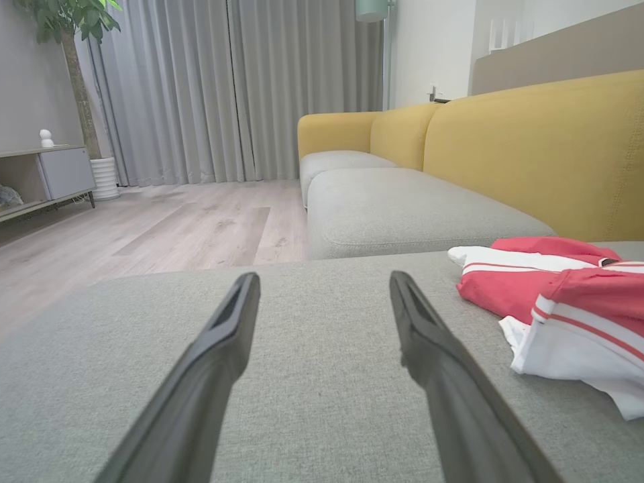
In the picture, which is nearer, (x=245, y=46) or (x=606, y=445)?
(x=606, y=445)

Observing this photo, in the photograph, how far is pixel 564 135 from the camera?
2.625ft

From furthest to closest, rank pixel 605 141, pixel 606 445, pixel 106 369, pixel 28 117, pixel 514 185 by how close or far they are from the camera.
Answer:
pixel 28 117 → pixel 514 185 → pixel 605 141 → pixel 106 369 → pixel 606 445

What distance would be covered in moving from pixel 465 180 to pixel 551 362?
1.17 meters

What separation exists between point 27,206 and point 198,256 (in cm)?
140.3

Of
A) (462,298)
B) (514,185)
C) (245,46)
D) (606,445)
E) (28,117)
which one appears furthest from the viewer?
(245,46)

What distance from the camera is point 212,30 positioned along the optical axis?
10.950ft

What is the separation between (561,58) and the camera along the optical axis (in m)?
1.19

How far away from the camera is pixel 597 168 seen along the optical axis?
2.328 feet

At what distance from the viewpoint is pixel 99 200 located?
297.2 cm

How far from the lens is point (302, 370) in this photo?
0.26 m

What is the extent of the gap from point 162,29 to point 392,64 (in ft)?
7.63

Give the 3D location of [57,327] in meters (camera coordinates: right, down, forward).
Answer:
(-0.295, 0.096, 0.353)

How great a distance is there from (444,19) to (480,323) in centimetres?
240.0

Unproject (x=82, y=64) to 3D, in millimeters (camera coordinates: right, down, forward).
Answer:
(-2353, -1746, 3185)

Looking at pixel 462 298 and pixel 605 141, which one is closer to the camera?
pixel 462 298

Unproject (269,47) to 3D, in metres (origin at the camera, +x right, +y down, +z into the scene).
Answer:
(-0.544, -2.004, 3.436)

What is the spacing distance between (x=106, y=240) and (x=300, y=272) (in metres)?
1.87

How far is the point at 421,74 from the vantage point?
8.265 ft

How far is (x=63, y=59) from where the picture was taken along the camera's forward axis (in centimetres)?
288.9

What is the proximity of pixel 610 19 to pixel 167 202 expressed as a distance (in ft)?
9.48

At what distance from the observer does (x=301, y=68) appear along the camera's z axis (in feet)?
11.56
